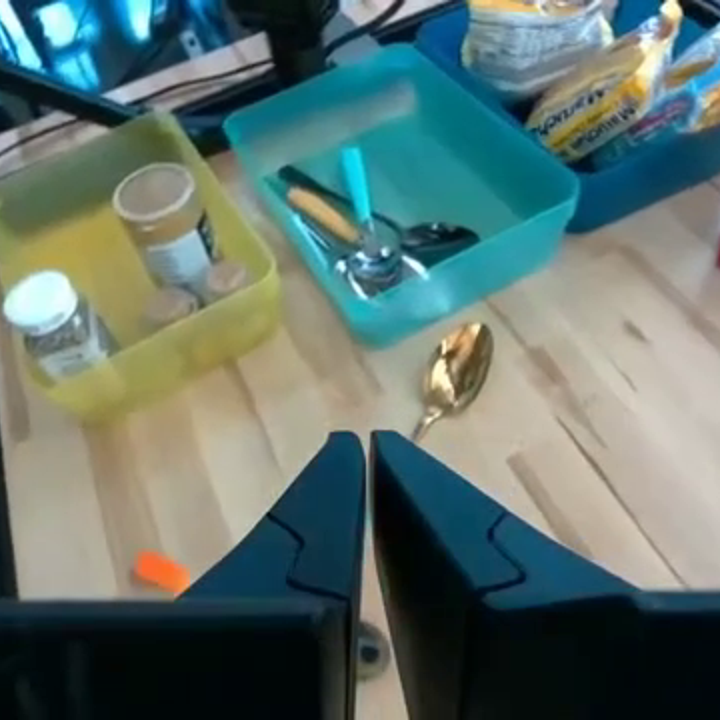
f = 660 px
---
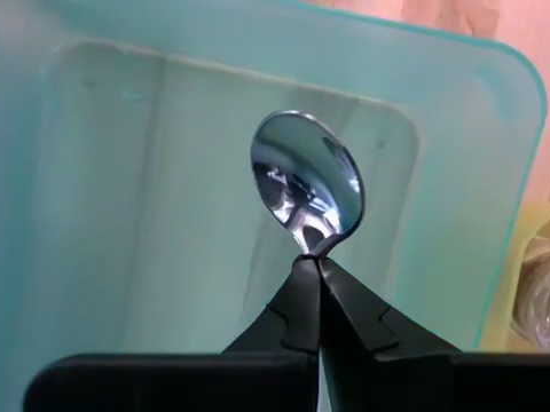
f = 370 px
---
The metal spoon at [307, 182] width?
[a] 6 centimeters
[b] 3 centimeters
b
